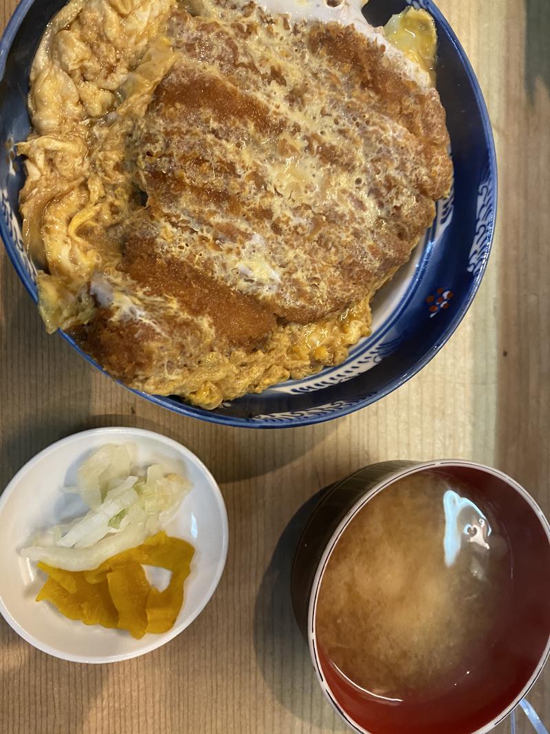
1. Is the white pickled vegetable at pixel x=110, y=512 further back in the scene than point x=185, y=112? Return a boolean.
true
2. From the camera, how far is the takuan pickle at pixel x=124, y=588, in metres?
around 0.295 m
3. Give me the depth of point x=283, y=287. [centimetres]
around 25.4 cm
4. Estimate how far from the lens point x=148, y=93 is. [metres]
around 0.246 m
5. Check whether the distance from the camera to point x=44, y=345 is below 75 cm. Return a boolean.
true
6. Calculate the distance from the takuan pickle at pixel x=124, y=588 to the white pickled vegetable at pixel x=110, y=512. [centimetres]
around 3.2 cm
